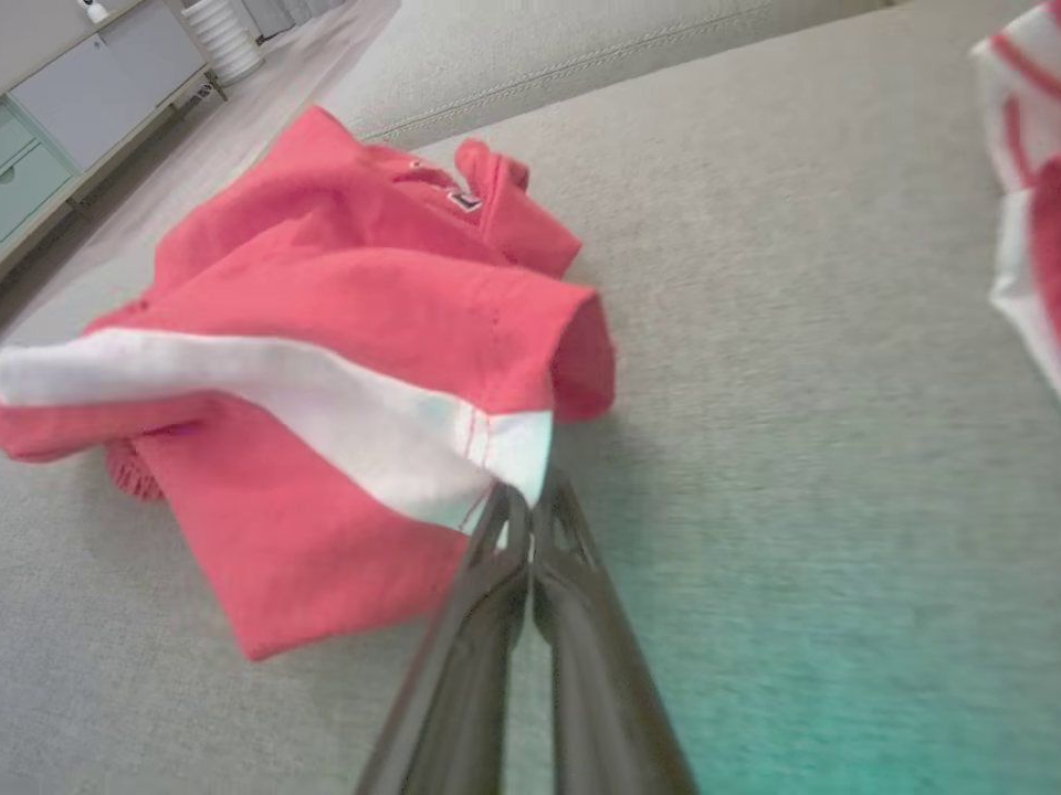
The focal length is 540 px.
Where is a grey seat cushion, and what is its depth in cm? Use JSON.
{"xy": [831, 467], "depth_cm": 12.2}
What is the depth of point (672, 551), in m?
0.125
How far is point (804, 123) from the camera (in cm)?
20.0
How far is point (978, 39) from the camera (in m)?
0.201
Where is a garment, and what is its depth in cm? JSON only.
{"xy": [345, 362], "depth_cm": 10.9}
